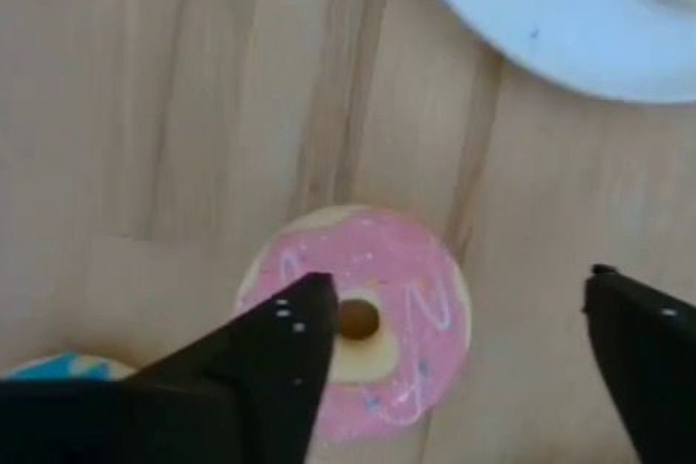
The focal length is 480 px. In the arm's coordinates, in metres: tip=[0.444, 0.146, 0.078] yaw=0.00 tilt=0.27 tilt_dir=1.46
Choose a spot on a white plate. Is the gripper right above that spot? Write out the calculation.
White plate: pixel (580, 21)
Where the gripper would land: (441, 242)
Error right in the picture ~ 0.048 m
Error up in the picture ~ 0.077 m
Picture right, in the arm's axes = (cos(yaw), sin(yaw)) = (cos(0.00), sin(0.00)) = (1.000, 0.000)
Picture up, in the arm's axes = (-sin(yaw), cos(yaw)) = (0.000, 1.000)
Move = error right * picture right + error up * picture up = 0.048 * (1.000, 0.000) + 0.077 * (0.000, 1.000) = (0.048, 0.077) m
Target = tip + move = (0.444, 0.146) + (0.048, 0.077) = (0.492, 0.223) m
Length of the move = sqrt(0.048**2 + 0.077**2) = 0.091 m
Lined up (within 0.02 m)? 0.091 >= 0.02, so no
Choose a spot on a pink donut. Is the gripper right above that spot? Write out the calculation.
Pink donut: pixel (359, 243)
Where the gripper would land: (441, 242)
Error right in the picture ~ -0.027 m
Error up in the picture ~ 0.002 m
Picture right, in the arm's axes = (cos(yaw), sin(yaw)) = (cos(0.00), sin(0.00)) = (1.000, 0.000)
Picture up, in the arm's axes = (-sin(yaw), cos(yaw)) = (0.000, 1.000)
Move = error right * picture right + error up * picture up = -0.027 * (1.000, 0.000) + 0.002 * (0.000, 1.000) = (-0.027, 0.002) m
Target = tip + move = (0.444, 0.146) + (-0.027, 0.002) = (0.417, 0.148) m
Length of the move = sqrt((-0.027)**2 + 0.002**2) = 0.027 m
Lined up (within 0.02 m)? 0.027 >= 0.02, so no
